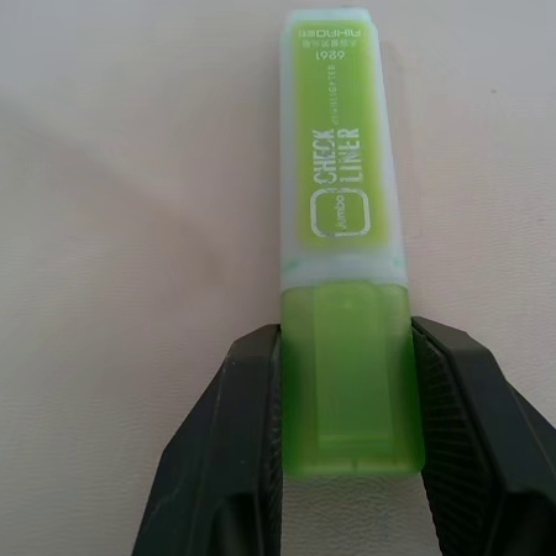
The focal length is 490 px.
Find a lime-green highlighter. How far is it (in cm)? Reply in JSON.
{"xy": [349, 367], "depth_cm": 8.3}
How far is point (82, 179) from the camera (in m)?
0.117
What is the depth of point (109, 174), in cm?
11.8
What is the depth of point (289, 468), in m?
0.081
